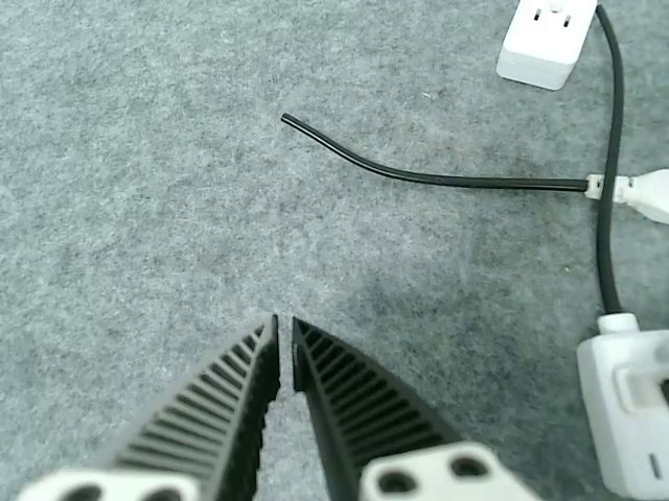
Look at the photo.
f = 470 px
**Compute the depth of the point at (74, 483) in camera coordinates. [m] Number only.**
0.070

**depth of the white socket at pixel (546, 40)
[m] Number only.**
0.192

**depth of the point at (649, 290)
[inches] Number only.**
6.8

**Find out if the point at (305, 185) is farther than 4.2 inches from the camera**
yes

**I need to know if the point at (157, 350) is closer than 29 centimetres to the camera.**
yes

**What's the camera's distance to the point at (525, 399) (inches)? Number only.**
6.6

